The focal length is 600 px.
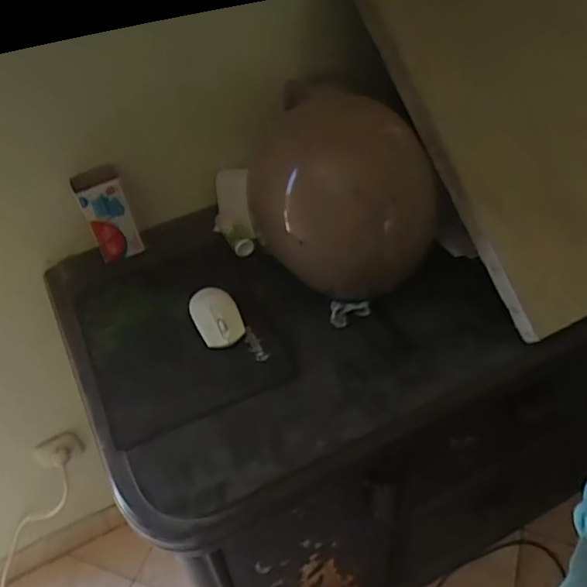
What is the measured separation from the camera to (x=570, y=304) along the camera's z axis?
1035 millimetres

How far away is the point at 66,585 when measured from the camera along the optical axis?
150.1cm

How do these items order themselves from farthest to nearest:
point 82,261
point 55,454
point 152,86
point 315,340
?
point 55,454, point 152,86, point 82,261, point 315,340

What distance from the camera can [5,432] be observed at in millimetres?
1227

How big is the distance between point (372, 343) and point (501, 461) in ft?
1.62

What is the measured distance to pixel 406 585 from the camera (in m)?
1.30

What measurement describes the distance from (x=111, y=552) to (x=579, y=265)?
3.964 ft

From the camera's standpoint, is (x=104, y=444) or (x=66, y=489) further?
(x=66, y=489)

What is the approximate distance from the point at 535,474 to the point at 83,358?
2.997ft

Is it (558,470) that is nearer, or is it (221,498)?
(221,498)

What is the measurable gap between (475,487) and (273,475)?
0.62 meters

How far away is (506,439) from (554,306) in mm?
243

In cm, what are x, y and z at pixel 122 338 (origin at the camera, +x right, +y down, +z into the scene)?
(-22.8, 5.9, 80.1)

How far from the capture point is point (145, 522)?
638 millimetres

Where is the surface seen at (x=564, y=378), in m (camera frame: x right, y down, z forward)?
(0.372, 0.116, 0.824)

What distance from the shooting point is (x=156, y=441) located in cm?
68.2

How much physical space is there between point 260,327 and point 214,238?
0.700 ft

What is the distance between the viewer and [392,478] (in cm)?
82.7

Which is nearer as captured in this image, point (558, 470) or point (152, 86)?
point (152, 86)

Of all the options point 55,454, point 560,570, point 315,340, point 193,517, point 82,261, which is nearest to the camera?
point 193,517

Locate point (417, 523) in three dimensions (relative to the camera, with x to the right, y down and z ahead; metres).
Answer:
(0.235, 0.435, 1.134)

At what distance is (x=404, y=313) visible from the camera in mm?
812

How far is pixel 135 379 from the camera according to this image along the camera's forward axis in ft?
2.46
